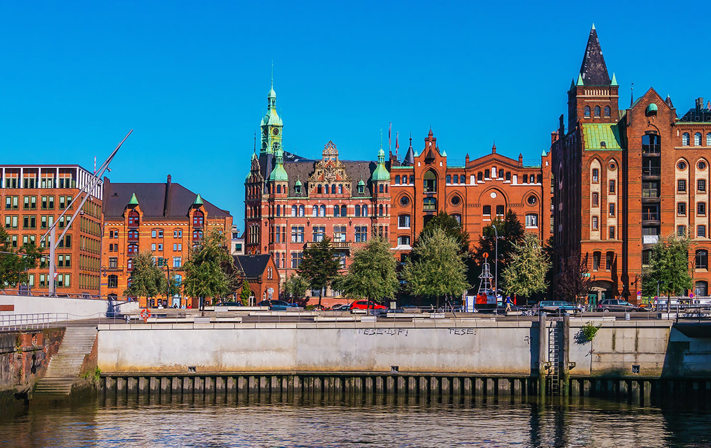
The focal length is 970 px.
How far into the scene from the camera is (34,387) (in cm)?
5862

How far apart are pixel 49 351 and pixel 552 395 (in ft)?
108

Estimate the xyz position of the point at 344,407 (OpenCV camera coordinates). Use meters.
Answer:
(-0.65, 11.34, 59.98)

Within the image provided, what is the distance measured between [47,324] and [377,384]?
72.7 feet

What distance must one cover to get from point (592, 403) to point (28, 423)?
3436 cm

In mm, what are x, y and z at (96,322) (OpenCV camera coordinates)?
(-19321, 7324, 72582)

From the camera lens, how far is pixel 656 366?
66.0m

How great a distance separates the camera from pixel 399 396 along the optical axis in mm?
65069

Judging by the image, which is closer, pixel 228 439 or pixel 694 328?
pixel 228 439

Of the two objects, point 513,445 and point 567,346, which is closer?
point 513,445

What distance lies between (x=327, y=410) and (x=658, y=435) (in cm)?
1919

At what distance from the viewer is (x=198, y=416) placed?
56.3 metres

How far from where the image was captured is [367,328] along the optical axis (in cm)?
6744

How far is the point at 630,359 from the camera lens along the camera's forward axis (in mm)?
66305

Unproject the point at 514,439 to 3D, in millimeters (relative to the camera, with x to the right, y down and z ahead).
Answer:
(8159, 11052, 49783)

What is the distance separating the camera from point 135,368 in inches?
2609

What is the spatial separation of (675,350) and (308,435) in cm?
2911

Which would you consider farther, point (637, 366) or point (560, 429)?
point (637, 366)

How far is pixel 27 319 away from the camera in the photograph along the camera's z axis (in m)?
61.5

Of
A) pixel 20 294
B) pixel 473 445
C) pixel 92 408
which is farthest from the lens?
pixel 20 294

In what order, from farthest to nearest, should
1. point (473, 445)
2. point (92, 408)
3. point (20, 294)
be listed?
point (20, 294), point (92, 408), point (473, 445)

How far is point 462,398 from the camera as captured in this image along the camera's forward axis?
64503mm

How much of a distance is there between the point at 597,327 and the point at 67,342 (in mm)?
35495
